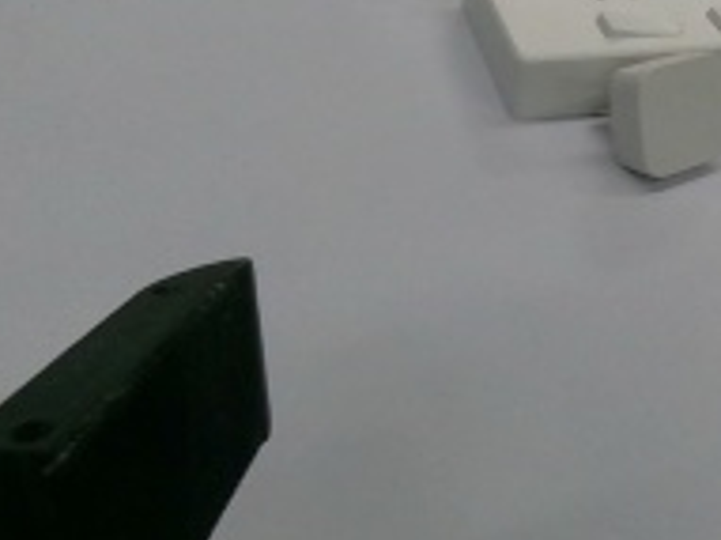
The estimated depth of the surface at (x=269, y=122) from the camera is 28 centimeters.
As for the surface at (x=688, y=462) and the surface at (x=201, y=356), the farther away is the surface at (x=688, y=462).
Depth-wise, the surface at (x=69, y=73) exceeds the surface at (x=100, y=179) by 4 centimeters.
Seen from the camera, of the surface at (x=141, y=69) and the surface at (x=213, y=236) the further one is the surface at (x=141, y=69).
